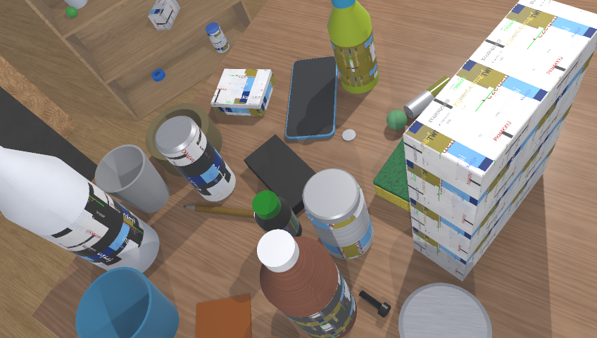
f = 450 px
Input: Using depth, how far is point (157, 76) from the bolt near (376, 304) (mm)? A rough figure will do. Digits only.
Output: 1927
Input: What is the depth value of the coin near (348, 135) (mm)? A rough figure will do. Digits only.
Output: 619
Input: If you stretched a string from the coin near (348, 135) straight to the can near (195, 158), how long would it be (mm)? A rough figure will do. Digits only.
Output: 212
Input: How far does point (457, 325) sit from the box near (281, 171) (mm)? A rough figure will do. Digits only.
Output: 301
